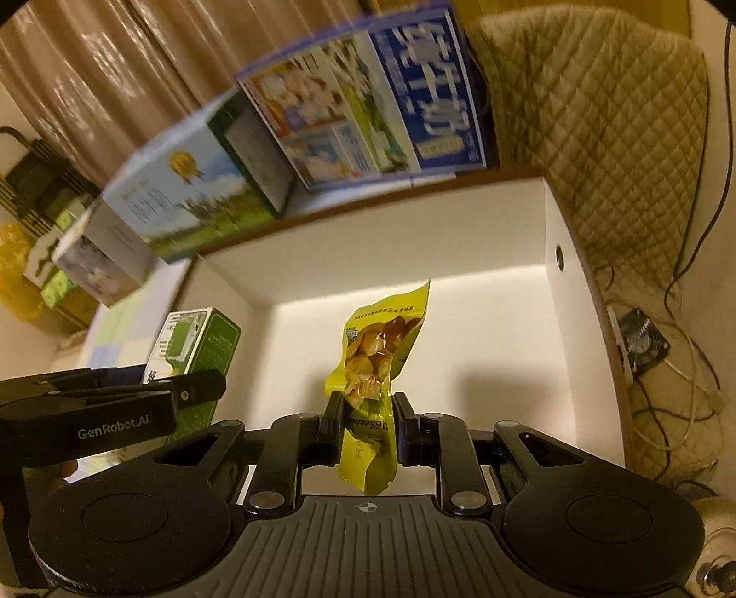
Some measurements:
Judging by eye, the surface at x=479, y=542 is 45 millimetres from the camera.
In this image, the depth of the yellow snack pouch @ x=375, y=354 is roughly 128 millimetres.
Measured from the camera, the surface at x=343, y=59 sits behind the surface at x=354, y=435 by 185 millimetres.
Measured from the camera, the surface at x=291, y=461 is 70 millimetres away.
The distance between the camera and the surface at x=252, y=94 comes out to 362 millimetres.
The distance between the camera and the surface at x=588, y=267 comes out to 167 millimetres.
Straight-line distance, the surface at x=252, y=94 to the yellow snack pouch @ x=375, y=354: 414 millimetres.
The distance of the surface at x=291, y=461 from the surface at x=343, y=59 is about 397 millimetres.
